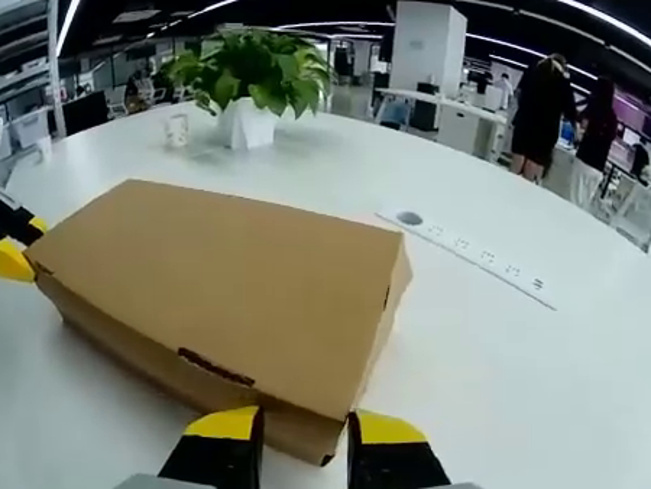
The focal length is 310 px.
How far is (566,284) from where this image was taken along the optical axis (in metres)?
0.351

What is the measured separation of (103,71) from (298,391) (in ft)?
23.524

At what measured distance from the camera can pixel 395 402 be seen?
0.668 ft

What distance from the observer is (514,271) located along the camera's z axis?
0.363m

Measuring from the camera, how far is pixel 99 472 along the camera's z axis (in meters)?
0.120

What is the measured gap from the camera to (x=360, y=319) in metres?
0.141

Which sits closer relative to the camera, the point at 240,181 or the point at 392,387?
the point at 392,387

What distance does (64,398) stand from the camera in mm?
157

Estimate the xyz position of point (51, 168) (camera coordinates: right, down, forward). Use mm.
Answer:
(-841, -263, 646)

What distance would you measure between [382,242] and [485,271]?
9.36 inches

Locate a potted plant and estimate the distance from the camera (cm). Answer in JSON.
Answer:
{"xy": [248, 75], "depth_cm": 56.0}

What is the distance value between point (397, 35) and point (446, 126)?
122.15 inches

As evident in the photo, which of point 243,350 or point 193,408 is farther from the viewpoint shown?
point 193,408

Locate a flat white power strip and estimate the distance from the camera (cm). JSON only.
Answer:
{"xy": [466, 249], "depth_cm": 39.5}

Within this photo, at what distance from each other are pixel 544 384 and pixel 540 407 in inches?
1.17

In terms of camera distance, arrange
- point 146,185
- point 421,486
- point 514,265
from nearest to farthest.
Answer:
point 421,486 → point 146,185 → point 514,265

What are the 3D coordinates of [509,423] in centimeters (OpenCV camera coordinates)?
(15.4, 14.0, 18.5)

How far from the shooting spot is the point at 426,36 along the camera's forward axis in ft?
14.010

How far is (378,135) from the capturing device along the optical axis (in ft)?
3.034

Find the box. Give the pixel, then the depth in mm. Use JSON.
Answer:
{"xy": [222, 279], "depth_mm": 156}

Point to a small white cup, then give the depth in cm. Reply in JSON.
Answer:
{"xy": [177, 126], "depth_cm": 68.1}
